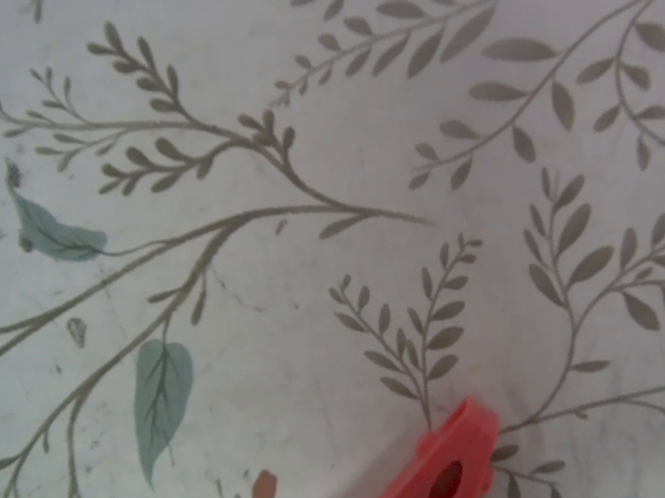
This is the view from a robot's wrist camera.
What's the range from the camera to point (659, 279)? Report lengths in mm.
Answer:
approx. 89 millimeters
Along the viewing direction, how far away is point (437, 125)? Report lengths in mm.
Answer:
approx. 105 millimeters
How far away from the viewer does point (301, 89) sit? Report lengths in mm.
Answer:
approx. 114 millimeters
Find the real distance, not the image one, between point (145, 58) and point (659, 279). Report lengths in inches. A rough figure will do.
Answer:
approx. 5 inches
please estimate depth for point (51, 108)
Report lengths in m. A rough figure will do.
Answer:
approx. 0.13 meters
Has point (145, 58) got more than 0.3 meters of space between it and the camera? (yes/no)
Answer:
no
